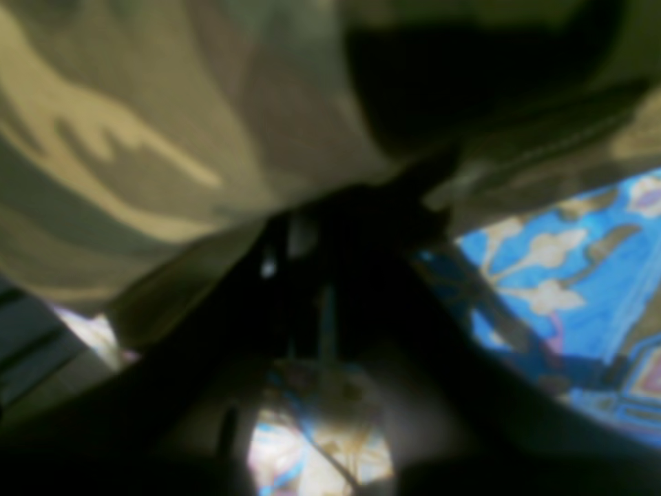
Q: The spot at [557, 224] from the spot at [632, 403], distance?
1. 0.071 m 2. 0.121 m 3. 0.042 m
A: 1.
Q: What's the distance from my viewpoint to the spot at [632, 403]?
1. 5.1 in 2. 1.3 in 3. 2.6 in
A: 1.
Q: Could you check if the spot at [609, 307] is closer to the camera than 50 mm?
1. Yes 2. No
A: 2.
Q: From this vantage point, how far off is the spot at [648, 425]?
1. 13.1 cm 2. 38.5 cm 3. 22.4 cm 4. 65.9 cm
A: 1.
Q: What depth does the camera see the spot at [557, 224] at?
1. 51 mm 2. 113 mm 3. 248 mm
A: 2.
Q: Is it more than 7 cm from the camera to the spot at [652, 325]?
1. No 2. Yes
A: 2.
